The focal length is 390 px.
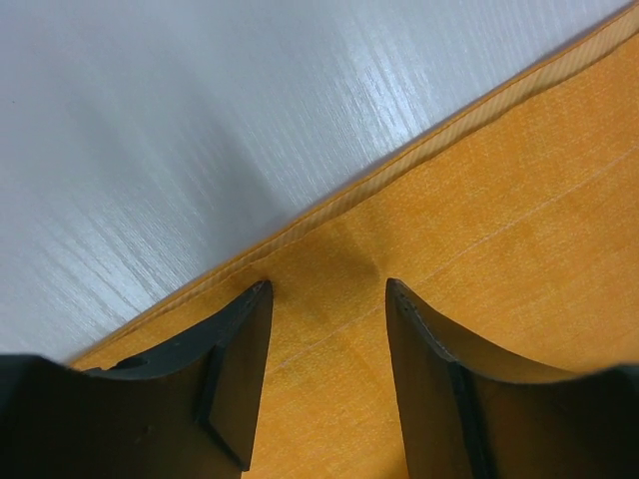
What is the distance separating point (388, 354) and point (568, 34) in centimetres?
14.0

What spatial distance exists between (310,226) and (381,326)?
0.06 meters

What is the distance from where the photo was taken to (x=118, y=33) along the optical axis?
10.9 cm

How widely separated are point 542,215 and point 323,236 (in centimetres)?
9.3

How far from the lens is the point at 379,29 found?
0.404 feet

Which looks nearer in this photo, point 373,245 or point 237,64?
point 237,64

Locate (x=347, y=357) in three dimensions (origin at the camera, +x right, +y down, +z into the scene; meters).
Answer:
(0.010, 0.050, 0.166)

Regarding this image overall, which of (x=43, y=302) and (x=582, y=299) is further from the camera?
(x=582, y=299)

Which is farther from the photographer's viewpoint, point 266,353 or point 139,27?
point 266,353

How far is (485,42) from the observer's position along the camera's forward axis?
13.2 cm

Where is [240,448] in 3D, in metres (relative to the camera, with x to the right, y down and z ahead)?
(-0.022, 0.054, 0.100)

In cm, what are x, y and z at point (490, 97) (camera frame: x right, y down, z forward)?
(6.0, -5.1, 13.9)

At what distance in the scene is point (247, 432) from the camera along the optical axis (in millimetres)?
108

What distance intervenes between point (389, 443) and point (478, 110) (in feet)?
0.51

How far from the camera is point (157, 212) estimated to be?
0.13m

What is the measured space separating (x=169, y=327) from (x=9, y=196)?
0.07m

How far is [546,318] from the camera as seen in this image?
0.18 m

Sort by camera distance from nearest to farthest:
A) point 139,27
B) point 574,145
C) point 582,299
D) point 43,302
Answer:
point 139,27 < point 43,302 < point 574,145 < point 582,299

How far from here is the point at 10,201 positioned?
11.9 centimetres

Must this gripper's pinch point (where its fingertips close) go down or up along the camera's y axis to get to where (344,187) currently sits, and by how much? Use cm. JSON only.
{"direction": "up", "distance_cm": 3.8}

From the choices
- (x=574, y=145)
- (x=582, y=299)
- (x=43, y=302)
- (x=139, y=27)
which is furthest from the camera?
(x=582, y=299)

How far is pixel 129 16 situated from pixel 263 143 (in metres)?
0.05

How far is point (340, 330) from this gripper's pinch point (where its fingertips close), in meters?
0.02

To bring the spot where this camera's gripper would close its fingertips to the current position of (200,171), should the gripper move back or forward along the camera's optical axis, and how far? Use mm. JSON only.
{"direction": "back", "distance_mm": 22}

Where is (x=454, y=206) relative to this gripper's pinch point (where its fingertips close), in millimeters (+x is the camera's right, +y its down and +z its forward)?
(49, -32, 1)

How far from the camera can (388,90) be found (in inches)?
5.14

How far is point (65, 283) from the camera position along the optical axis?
0.13 m
